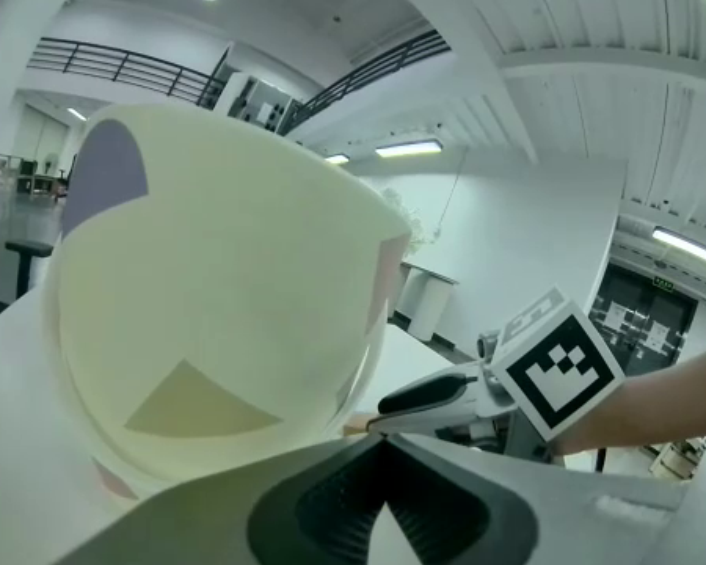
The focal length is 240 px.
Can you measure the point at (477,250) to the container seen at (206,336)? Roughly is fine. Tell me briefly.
Around 111 inches, point to point.
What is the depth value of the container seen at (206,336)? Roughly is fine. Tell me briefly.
Looks like 3 inches.
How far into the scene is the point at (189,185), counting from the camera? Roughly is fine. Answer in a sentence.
The depth is 2 inches.
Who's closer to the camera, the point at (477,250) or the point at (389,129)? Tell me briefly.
The point at (477,250), by the look of it.
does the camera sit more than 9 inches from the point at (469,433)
no
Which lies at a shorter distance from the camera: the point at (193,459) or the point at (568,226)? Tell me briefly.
The point at (193,459), by the look of it.
